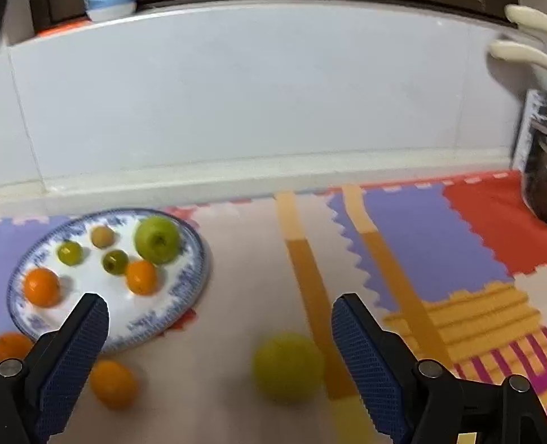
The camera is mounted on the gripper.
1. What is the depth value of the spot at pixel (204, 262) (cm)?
33.3 cm.
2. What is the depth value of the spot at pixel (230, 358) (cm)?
26.1 cm.
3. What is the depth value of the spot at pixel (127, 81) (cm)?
34.1 cm.
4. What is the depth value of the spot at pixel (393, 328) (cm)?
28.3 cm.
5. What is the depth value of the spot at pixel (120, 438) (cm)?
19.3 cm.
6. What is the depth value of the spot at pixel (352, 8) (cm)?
33.3 cm.
